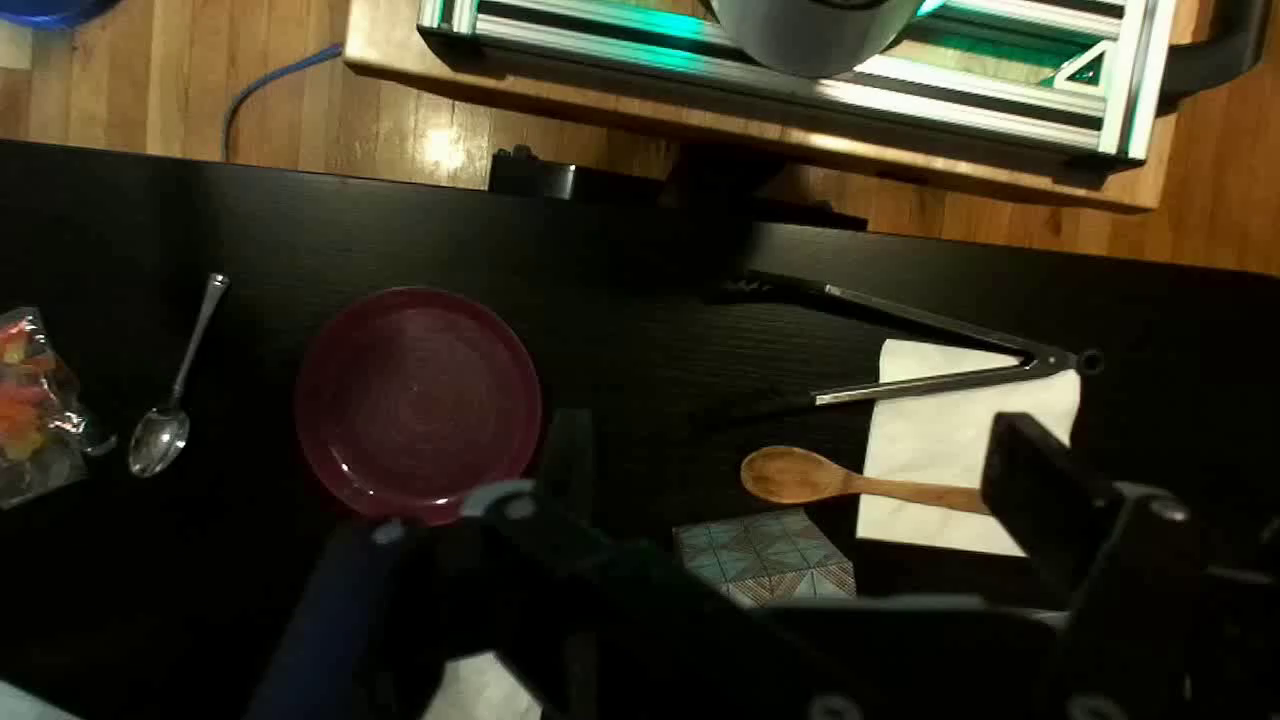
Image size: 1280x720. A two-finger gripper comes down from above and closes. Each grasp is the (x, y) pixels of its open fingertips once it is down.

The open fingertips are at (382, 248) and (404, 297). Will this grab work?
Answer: No

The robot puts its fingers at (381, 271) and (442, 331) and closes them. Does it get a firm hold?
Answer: No

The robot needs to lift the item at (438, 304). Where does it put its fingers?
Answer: [[377, 282], [397, 331]]

